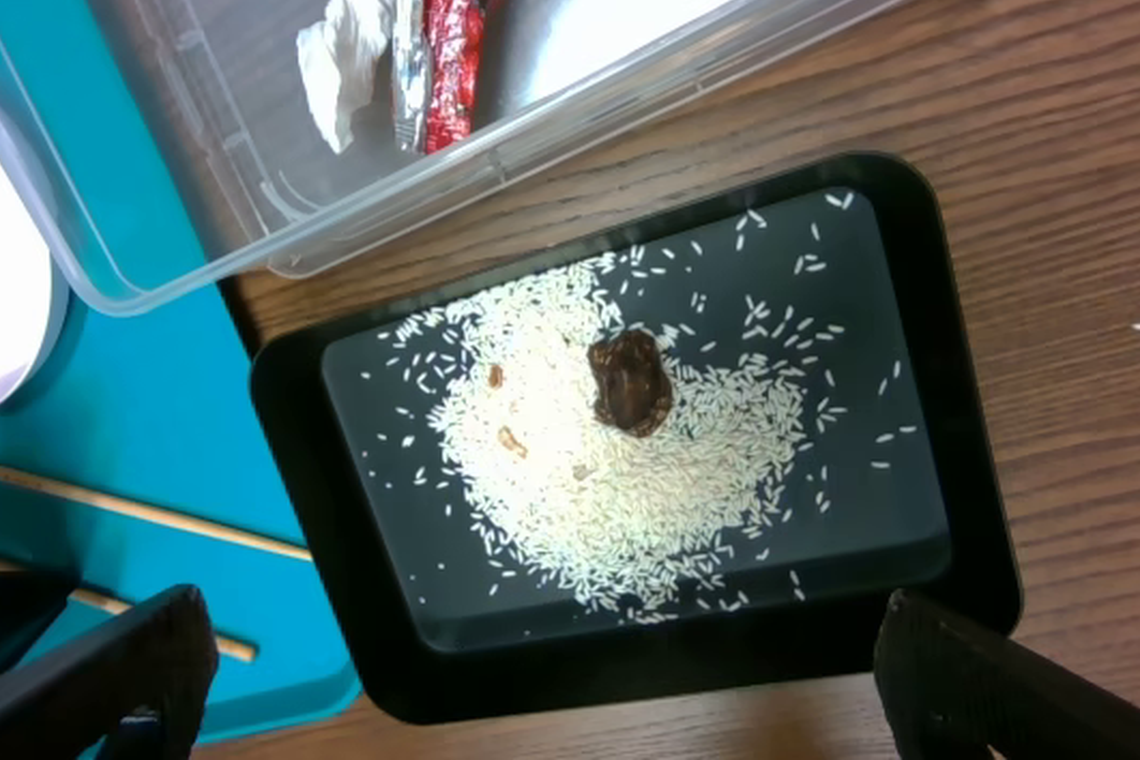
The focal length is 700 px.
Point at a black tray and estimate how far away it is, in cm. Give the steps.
Pixel: (967, 522)
Edges: (314, 556), (976, 381)
Size in pixels = √((976 - 314)² + (556 - 381)²) = 685 px
Real size ≈ 28.2 cm
Distance from the camera = focal length × real size / size in pixels = 700 × 28.2 / 685 = 28.8 cm
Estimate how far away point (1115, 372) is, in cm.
25.6
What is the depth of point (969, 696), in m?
0.07
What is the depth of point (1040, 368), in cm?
26.2
